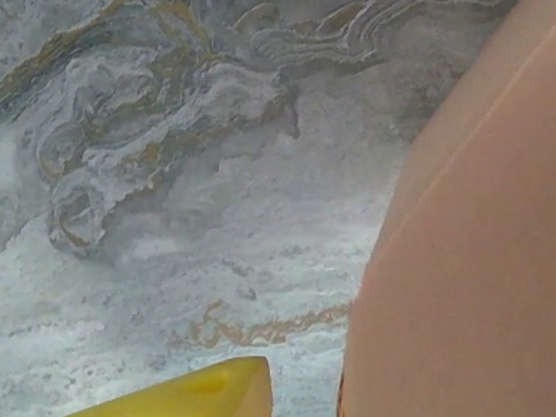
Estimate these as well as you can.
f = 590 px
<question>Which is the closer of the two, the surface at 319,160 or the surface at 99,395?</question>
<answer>That would be the surface at 319,160.</answer>
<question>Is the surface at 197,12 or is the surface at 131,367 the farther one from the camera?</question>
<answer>The surface at 131,367 is the more distant one.</answer>
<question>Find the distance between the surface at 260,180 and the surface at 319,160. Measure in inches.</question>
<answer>Straight line: 0.9 inches.</answer>
